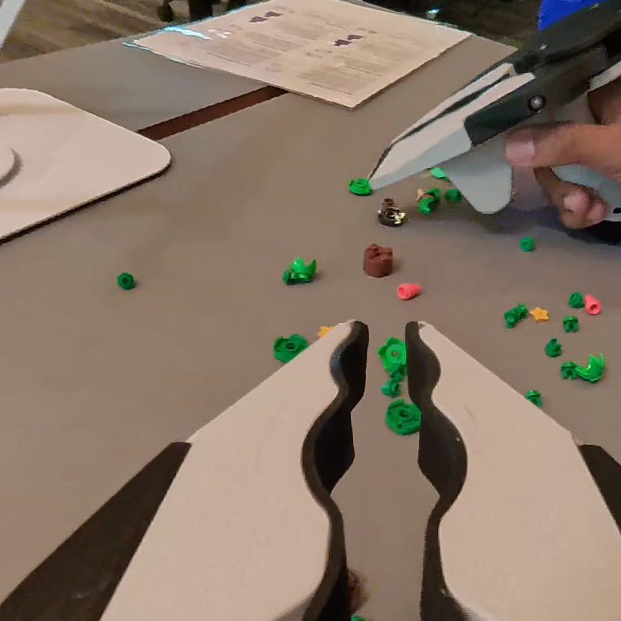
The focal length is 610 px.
### Of pixel 477,549 and pixel 151,432, which sits deeper in the scene? Use a full sentence.
Of pixel 477,549 and pixel 151,432, the one with the larger depth is pixel 151,432.

### Who's farther from the camera here, pixel 208,92 or pixel 452,534? Use a full sentence.
Between pixel 208,92 and pixel 452,534, the one lying at greater depth is pixel 208,92.

### Which is nearest the camera out of pixel 541,385 and pixel 570,240? Use a full sentence.
In this photo, of pixel 541,385 and pixel 570,240, the one closer to the camera is pixel 541,385.

### Need depth of pixel 587,128 from the camera. A rough figure will do. Use a full sentence.
The camera's distance to pixel 587,128 comes out to 0.31 metres.

